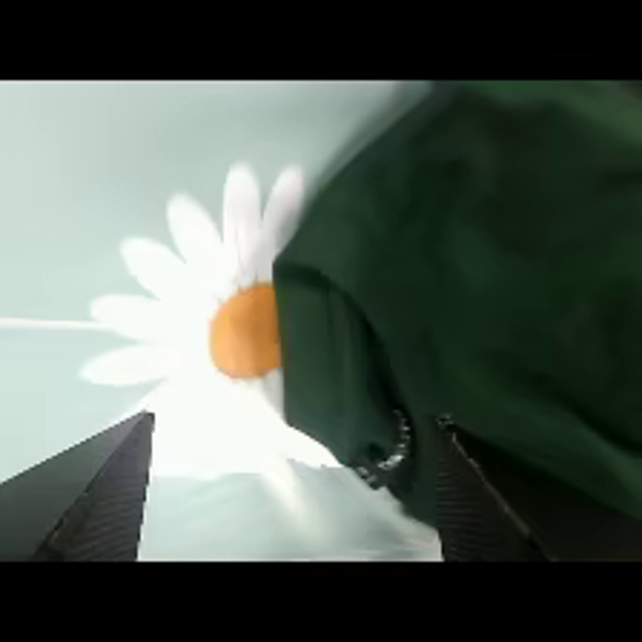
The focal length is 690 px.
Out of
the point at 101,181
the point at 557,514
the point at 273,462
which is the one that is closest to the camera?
the point at 557,514

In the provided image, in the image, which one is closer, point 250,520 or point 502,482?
point 502,482

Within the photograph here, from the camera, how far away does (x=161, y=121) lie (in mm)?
203

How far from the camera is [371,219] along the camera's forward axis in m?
0.244

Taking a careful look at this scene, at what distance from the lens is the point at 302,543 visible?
29.5cm

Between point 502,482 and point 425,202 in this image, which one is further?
point 425,202

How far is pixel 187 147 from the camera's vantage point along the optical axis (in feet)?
0.687

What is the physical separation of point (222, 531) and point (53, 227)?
5.52 inches

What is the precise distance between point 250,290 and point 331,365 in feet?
0.132

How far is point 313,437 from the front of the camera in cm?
27.1

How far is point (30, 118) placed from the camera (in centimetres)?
18.5

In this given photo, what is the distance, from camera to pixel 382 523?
0.303m

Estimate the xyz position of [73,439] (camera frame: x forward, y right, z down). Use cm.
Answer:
(22.6, -7.4, 3.5)

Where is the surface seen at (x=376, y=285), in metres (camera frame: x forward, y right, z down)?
(0.248, 0.028, -0.017)

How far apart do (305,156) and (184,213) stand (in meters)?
0.046

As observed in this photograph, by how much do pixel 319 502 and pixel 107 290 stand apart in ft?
0.436

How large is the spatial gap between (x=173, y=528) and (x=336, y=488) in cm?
7.0

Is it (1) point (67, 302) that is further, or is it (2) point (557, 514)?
(1) point (67, 302)

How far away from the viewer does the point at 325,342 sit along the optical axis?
247 millimetres

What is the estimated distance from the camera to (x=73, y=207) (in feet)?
0.649

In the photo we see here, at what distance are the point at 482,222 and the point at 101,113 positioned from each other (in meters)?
0.139

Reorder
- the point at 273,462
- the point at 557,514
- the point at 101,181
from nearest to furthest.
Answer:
1. the point at 557,514
2. the point at 101,181
3. the point at 273,462

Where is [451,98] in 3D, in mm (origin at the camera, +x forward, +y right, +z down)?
(241, 53, -82)
